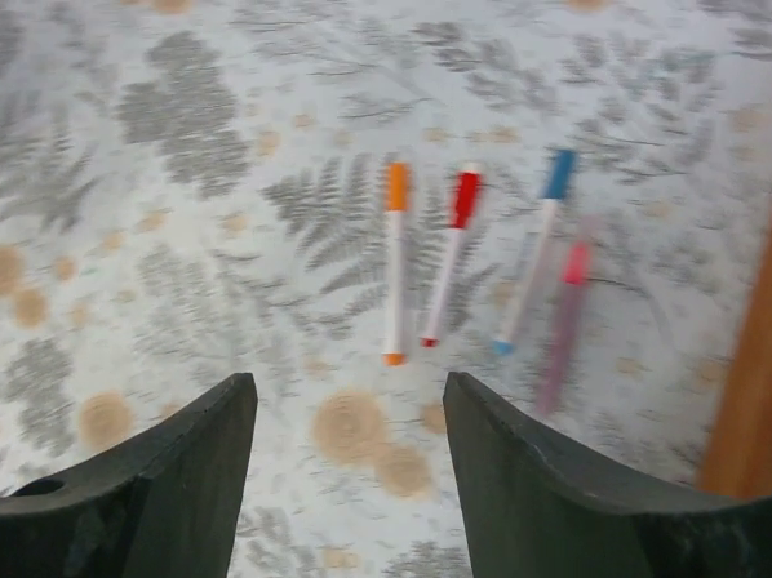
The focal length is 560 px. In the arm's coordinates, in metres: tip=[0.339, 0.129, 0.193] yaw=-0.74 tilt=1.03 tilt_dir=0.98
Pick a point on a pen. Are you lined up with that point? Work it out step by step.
Pen: at (527, 287)
Spot straight below the gripper: (429, 388)
Error right in the picture ≈ 0.058 m
Error up in the picture ≈ 0.056 m
Picture right, in the arm's axes = (cos(yaw), sin(yaw)) = (cos(-0.74), sin(-0.74)) = (0.738, -0.674)
Picture up, in the arm's axes = (-sin(yaw), cos(yaw)) = (0.674, 0.738)
Move = error right × picture right + error up × picture up = 0.058 × (0.738, -0.674) + 0.056 × (0.674, 0.738) = (0.081, 0.002) m
Target = tip + move = (0.339, 0.129) + (0.081, 0.002) = (0.420, 0.131) m
Distance to move = √(0.081² + 0.002²) = 0.081 m
Lined up (within 0.02 m)? 0.081 ≥ 0.02, so no
